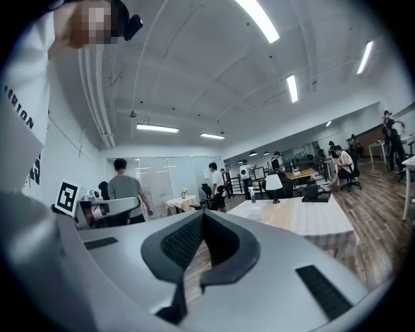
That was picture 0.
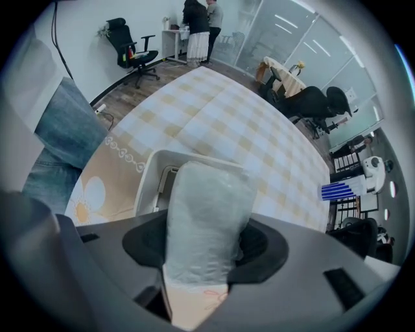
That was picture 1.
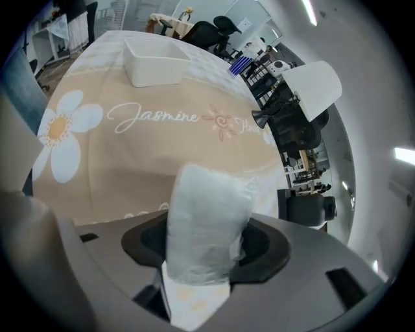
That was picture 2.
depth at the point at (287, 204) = 0.34 m
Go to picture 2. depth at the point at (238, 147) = 0.26 m
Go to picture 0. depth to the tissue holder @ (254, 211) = 0.86 m
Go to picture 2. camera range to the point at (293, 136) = 0.48 m
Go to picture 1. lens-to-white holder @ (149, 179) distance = 0.11 m
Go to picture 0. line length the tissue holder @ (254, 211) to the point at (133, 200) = 1.02 m
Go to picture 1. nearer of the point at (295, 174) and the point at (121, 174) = The point at (121, 174)
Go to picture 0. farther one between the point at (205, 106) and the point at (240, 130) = The point at (240, 130)
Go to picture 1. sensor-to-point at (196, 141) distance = 0.19 m
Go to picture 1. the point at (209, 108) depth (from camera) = 0.23 m
